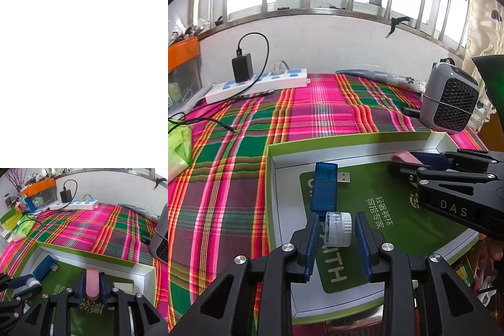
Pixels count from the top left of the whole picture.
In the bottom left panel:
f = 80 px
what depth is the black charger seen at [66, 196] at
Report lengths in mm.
298
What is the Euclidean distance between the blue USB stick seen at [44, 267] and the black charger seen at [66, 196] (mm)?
329
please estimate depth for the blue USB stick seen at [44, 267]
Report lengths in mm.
136
